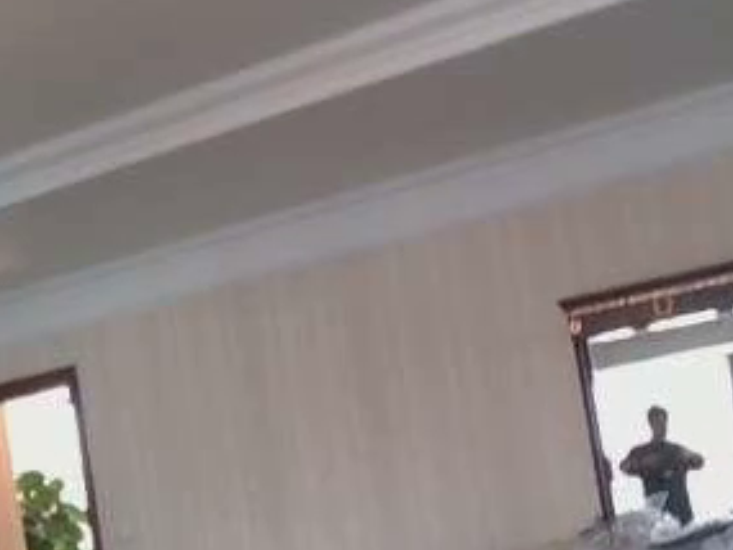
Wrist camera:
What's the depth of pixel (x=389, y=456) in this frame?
about 401.9 cm
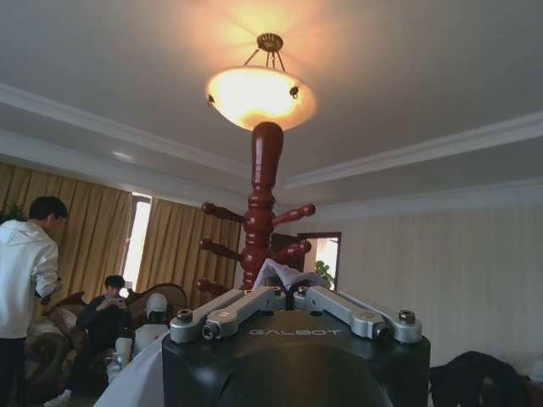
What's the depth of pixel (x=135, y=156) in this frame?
about 353.3 cm
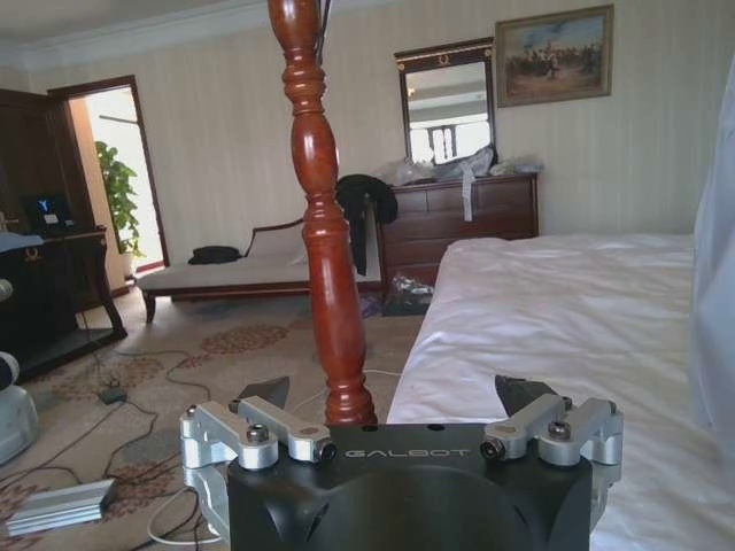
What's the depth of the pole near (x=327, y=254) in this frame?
about 81.2 cm
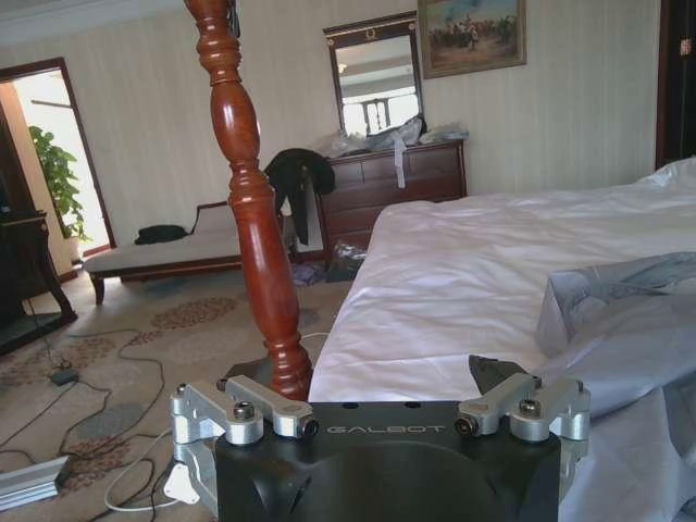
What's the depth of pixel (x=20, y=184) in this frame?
about 423.0 cm
